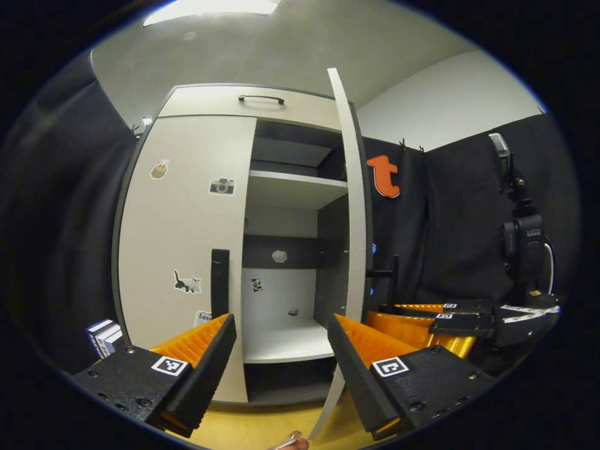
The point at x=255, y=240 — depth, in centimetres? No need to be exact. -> About 66 centimetres from the camera.
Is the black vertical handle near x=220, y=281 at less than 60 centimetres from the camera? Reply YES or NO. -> YES
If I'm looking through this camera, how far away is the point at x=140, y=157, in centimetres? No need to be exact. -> Depth: 30 centimetres.
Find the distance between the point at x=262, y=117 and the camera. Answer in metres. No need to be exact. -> Around 0.40 metres.
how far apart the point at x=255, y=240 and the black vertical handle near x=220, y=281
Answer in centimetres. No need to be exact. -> Just about 38 centimetres.
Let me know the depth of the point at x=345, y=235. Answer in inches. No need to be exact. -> 19 inches.
